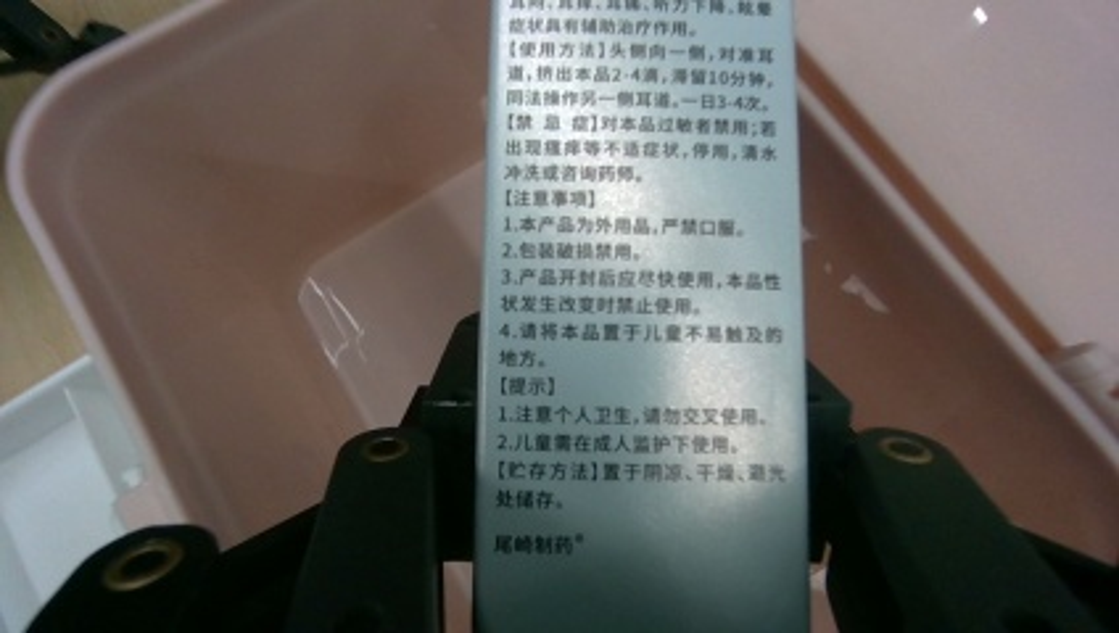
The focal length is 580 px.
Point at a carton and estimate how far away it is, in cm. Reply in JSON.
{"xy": [639, 265], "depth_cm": 7.1}
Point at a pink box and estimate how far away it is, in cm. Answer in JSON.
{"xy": [199, 265], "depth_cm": 17.8}
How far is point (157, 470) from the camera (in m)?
0.11
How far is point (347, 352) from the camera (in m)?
0.24
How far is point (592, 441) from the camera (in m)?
0.07
